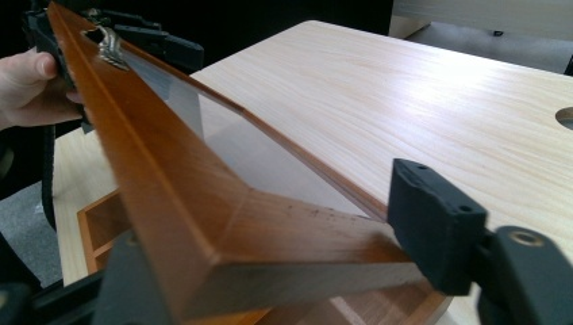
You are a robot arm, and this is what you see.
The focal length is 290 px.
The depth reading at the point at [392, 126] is 0.365 meters.
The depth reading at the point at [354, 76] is 0.472 meters.
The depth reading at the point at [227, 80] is 0.548 meters.
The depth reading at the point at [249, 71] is 0.559 meters.
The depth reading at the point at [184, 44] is 0.290 meters.
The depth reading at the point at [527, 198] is 0.261 meters.
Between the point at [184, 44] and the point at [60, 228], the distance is 0.261 meters.
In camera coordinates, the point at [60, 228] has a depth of 0.343 meters.
